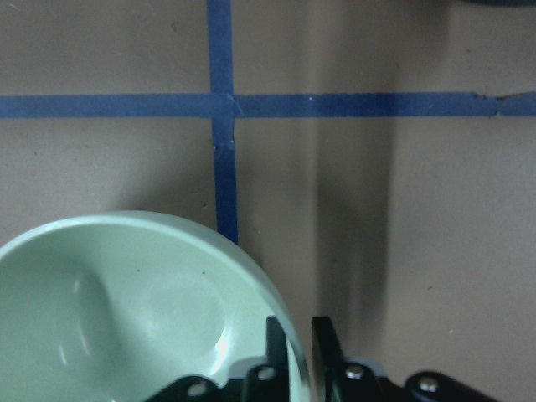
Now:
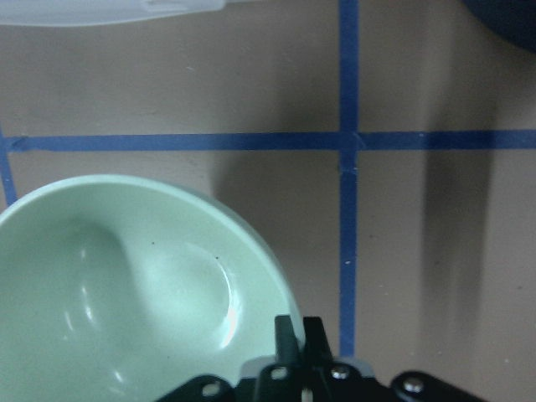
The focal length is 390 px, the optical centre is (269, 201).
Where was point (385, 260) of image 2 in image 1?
[274, 259]
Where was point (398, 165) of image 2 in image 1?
[284, 137]
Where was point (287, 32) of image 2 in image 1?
out of view
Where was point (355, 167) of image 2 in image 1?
[232, 141]
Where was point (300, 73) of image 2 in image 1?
[157, 15]
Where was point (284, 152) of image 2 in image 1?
[143, 119]
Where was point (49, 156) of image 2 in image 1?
out of view
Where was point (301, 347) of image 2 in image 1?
on the gripper
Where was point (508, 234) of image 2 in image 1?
[416, 224]
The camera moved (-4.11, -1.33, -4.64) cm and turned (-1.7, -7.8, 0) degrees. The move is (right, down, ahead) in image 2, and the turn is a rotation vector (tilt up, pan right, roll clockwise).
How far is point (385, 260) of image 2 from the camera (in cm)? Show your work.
In image 1: (274, 259)
Lens distortion: small
With the camera's turn undone = (274, 259) rotated by (1.7, 7.8, 0) degrees = (327, 248)
Disparity in x = 327 - 385 = -58 px
Pixels from centre = 327 - 269 = 58 px
Depth = (focal length × move right - pixels from centre × move ahead) / disparity = (390 × (-4.11) - 58 × (-4.64)) / (-58) = (-1602.9 - (-269.12)) / (-58) = -1333.78 / (-58) = 23.0 cm
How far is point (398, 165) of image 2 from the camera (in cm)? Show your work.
In image 1: (284, 137)
Lens distortion: small
With the camera's turn undone = (284, 137) rotated by (1.7, 7.8, 0) degrees = (338, 124)
Disparity in x = 338 - 398 = -60 px
Pixels from centre = 338 - 269 = 69 px
Depth = (focal length × move right - pixels from centre × move ahead) / disparity = (390 × (-4.11) - 69 × (-4.64)) / (-60) = (-1602.9 - (-320.16)) / (-60) = -1282.74 / (-60) = 21.4 cm
